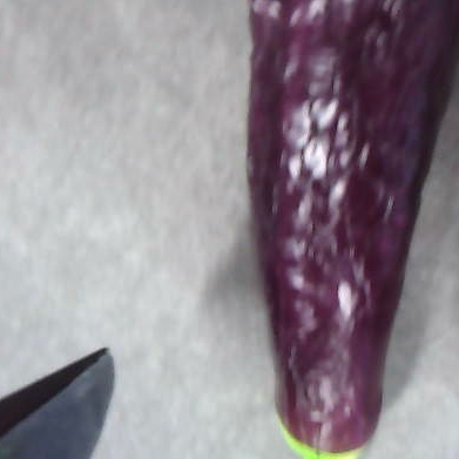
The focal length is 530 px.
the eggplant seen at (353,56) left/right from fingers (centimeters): 0.9 right
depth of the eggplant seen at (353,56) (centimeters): 9.3
